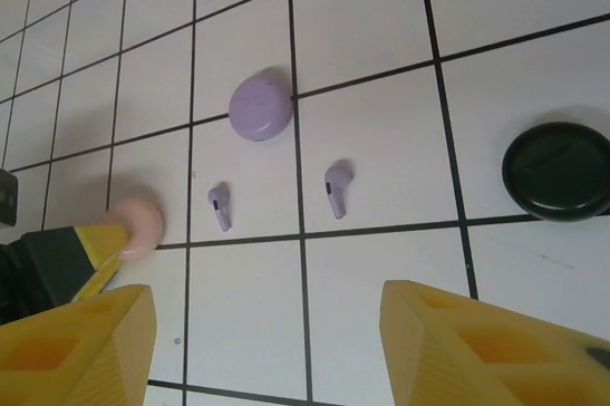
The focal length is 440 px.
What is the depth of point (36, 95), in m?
0.527
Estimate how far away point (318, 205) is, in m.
0.293
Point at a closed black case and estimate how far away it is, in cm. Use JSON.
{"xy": [560, 171], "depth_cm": 20.9}
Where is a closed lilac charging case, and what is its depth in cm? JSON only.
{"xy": [261, 105], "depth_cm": 31.5}
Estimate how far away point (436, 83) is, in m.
0.270
